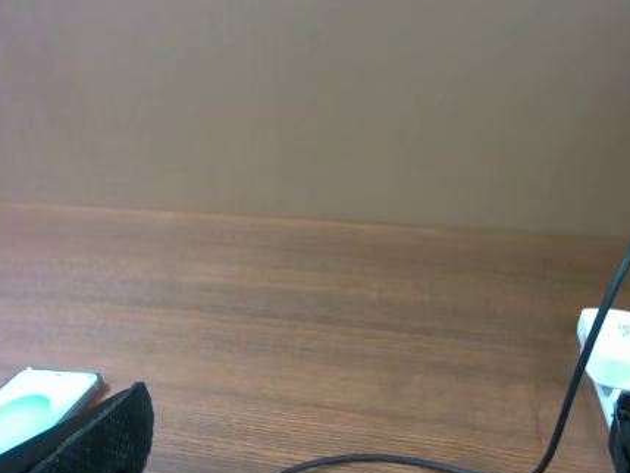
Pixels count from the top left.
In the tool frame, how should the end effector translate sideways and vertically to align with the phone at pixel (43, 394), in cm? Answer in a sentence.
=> Go 24.8cm to the left and 17.3cm down.
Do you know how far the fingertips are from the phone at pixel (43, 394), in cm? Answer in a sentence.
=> I estimate 35.8cm.
